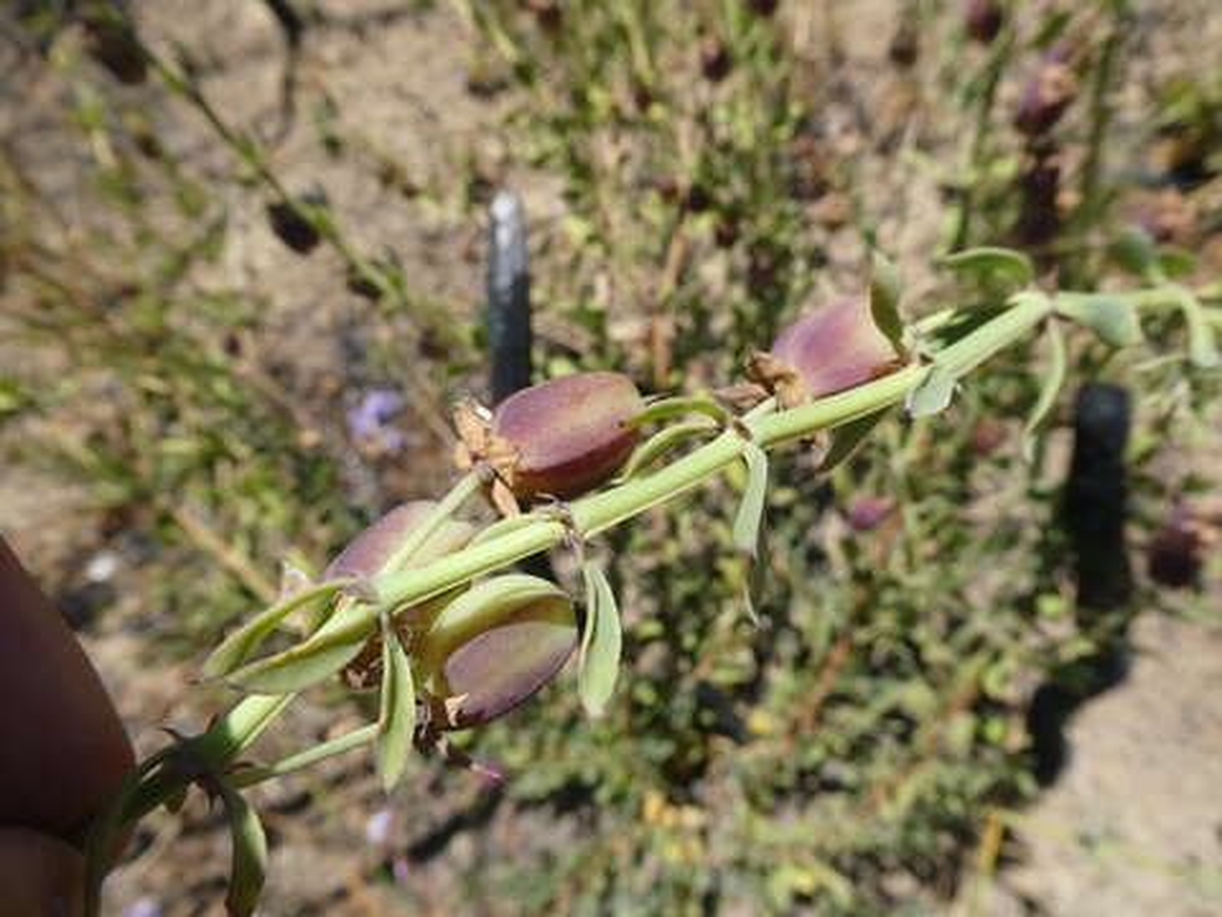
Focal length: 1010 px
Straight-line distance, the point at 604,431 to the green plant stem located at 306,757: 1.1 inches.
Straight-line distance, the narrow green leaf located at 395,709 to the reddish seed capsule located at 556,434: 0.8 inches.
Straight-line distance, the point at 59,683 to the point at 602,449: 1.6 inches.
